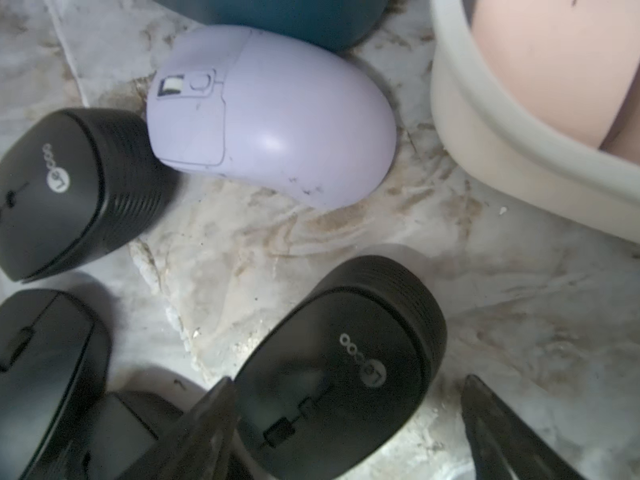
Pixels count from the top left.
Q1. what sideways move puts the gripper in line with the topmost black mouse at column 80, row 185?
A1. My estimate is 11.1 centimeters left.

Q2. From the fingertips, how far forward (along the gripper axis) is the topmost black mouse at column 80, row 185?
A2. Still 4.3 centimeters.

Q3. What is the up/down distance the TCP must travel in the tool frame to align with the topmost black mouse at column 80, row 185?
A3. 5.7 centimeters up.

